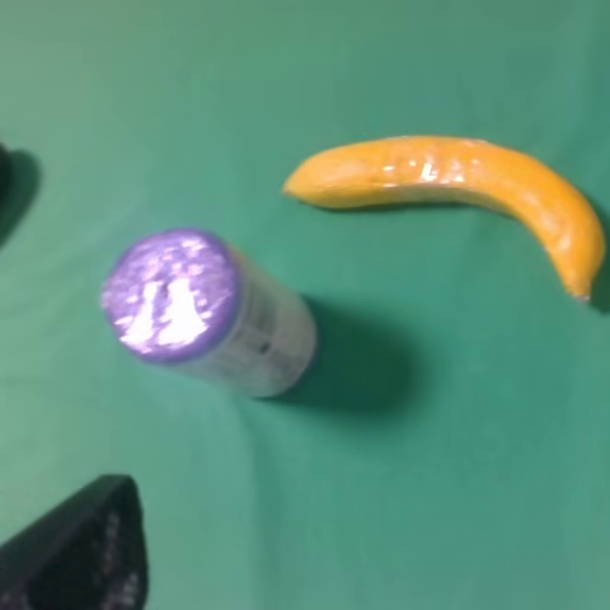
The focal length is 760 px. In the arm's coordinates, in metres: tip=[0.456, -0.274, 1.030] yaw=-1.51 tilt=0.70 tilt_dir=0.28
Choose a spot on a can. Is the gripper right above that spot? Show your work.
Can: pixel (187, 304)
Spot straight below the gripper: (518, 528)
Offset right in the picture ≈ -0.130 m
Offset up in the picture ≈ 0.093 m
Picture right, in the arm's axes = (cos(yaw), sin(yaw)) = (cos(-1.51), sin(-1.51)) = (0.061, -0.998)
Picture up, in the arm's axes = (-sin(yaw), cos(yaw)) = (0.998, 0.061)
Move = offset right · picture right + offset up · picture up = -0.130 · (0.061, -0.998) + 0.093 · (0.998, 0.061) = (0.085, 0.135) m
New position = tip + move = (0.456, -0.274) + (0.085, 0.135) = (0.541, -0.139) m
Distance to move = √(0.085² + 0.135²) = 0.160 m
Lined up (within 0.02 m)? 0.160 ≥ 0.02, so no
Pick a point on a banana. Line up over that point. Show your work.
Banana: pixel (411, 168)
Spot straight below the gripper: (518, 528)
Offset right in the picture ≈ -0.045 m
Offset up in the picture ≈ 0.186 m
Picture right, in the arm's axes = (cos(yaw), sin(yaw)) = (cos(-1.51), sin(-1.51)) = (0.061, -0.998)
Picture up, in the arm's axes = (-sin(yaw), cos(yaw)) = (0.998, 0.061)
Move = offset right · picture right + offset up · picture up = -0.045 · (0.061, -0.998) + 0.186 · (0.998, 0.061) = (0.183, 0.056) m
New position = tip + move = (0.456, -0.274) + (0.183, 0.056) = (0.639, -0.218) m
Distance to move = √(0.183² + 0.056²) = 0.191 m
Lined up before the move (within 0.02 m)? 0.191 ≥ 0.02, so no
